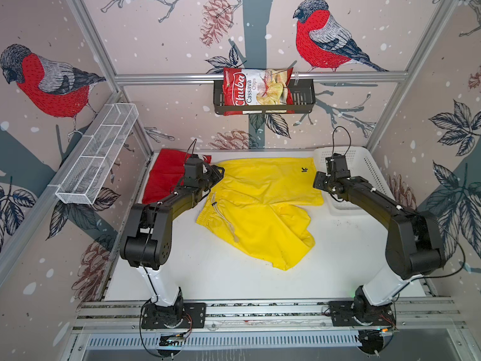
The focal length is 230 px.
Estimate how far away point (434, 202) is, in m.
0.841
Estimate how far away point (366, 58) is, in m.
0.934
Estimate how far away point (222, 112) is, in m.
0.950
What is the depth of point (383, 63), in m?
0.942
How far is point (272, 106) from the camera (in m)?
0.913
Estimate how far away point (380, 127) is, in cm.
115.6
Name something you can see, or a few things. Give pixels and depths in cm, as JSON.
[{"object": "horizontal aluminium frame bar", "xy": [300, 78], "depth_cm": 93.5}, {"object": "red cassava chips bag", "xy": [242, 87], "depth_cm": 90.7}]
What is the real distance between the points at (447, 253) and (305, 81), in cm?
80.6
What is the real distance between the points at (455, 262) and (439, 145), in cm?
39.4
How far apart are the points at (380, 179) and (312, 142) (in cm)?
40.5
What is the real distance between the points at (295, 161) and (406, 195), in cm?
50.4
